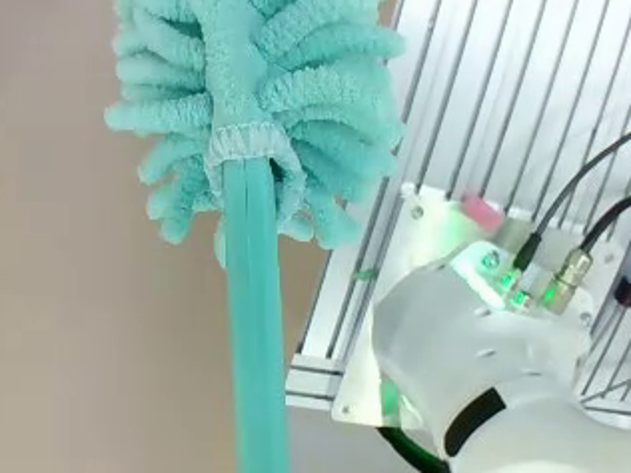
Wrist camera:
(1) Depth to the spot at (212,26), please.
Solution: It's 13.2 centimetres away.
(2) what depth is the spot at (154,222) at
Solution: Close to 44.5 centimetres.
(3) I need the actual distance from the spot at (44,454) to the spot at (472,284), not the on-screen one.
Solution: Roughly 37.3 centimetres.
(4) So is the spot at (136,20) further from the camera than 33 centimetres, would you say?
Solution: No
